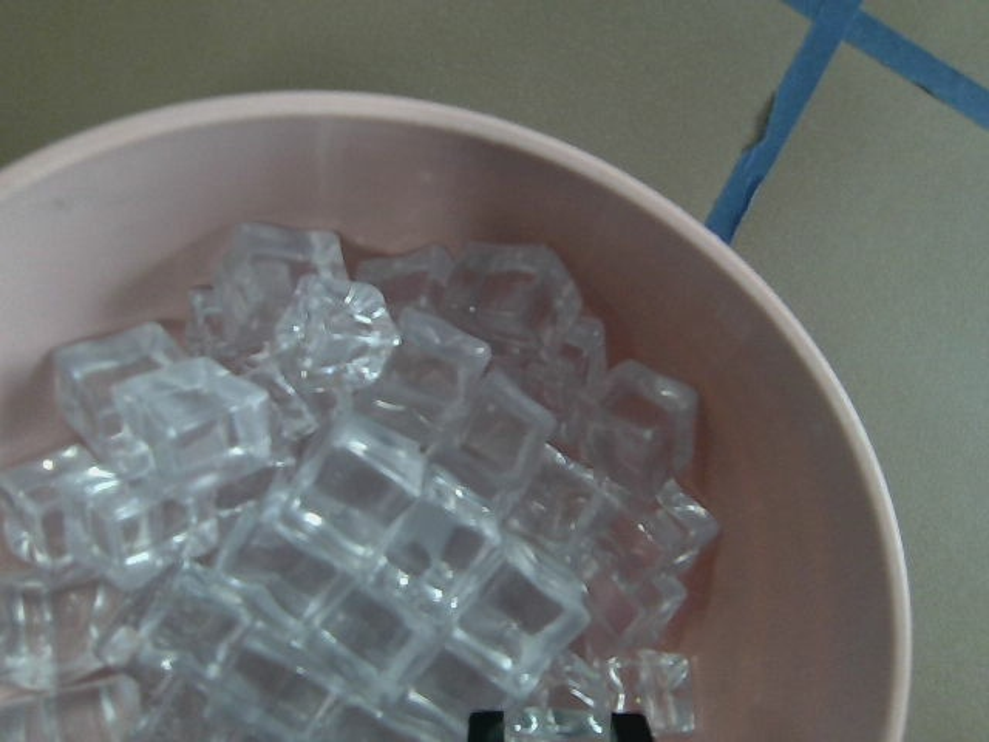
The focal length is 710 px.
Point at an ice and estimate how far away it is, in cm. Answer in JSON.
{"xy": [410, 279], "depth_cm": 16.7}
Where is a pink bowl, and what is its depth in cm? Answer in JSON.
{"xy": [795, 626], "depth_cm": 15.4}
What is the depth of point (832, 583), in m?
0.141
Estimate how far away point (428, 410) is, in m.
0.163
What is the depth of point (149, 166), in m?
0.115
